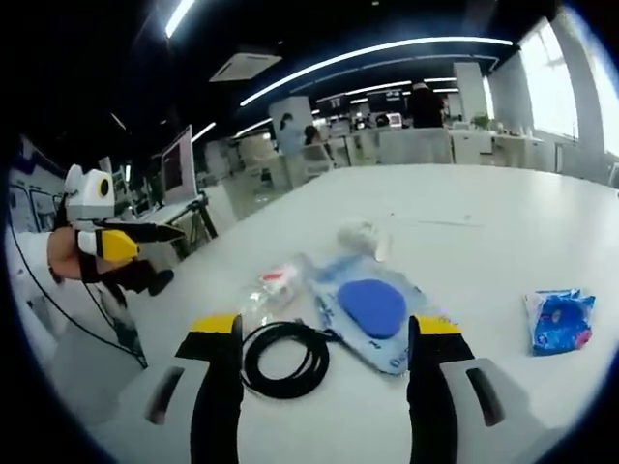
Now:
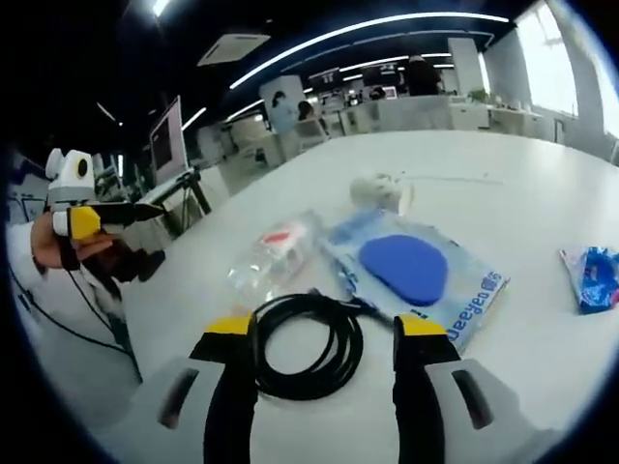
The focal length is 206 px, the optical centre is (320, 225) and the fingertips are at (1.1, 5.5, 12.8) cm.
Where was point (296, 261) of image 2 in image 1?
[287, 295]
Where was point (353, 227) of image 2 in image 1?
[337, 269]
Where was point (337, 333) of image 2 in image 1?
[312, 353]
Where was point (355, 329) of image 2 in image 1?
[325, 351]
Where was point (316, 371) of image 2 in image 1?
[295, 378]
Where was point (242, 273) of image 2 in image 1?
[243, 300]
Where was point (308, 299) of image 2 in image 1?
[293, 326]
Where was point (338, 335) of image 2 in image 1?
[312, 354]
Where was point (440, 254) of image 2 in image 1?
[403, 299]
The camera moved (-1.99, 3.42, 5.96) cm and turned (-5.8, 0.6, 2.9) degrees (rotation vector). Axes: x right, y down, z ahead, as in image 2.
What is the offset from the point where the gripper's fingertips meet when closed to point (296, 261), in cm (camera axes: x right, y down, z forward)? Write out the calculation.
Match in image 1: (287, 295)
Lens distortion: too large to triangulate
Estimated depth: about 24.2 cm
Right of the camera = (x - centre x) * depth / focal length = (296 - 320) * 24.2 / 206 = -2.8 cm
Down from the camera = (y - centre y) * depth / focal length = (261 - 225) * 24.2 / 206 = 4.2 cm
Offset = (right, down, depth) - fingertips = (-2.8, 4.2, 24.2) - (1.1, 5.5, 12.8) = (-3.9, -1.3, 11.4) cm
Is that point where the fingertips would close? no
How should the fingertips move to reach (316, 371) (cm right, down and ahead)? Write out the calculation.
Match in image 1: (295, 378)
Lens distortion: too large to triangulate
Estimated depth: about 13.4 cm
Right of the camera: about -0.3 cm
Down from the camera: about 11.7 cm
Offset = (right, down, depth) - fingertips = (-0.3, 11.7, 13.4) - (1.1, 5.5, 12.8) = (-1.4, 6.2, 0.6) cm
Is that point where the fingertips would close? no
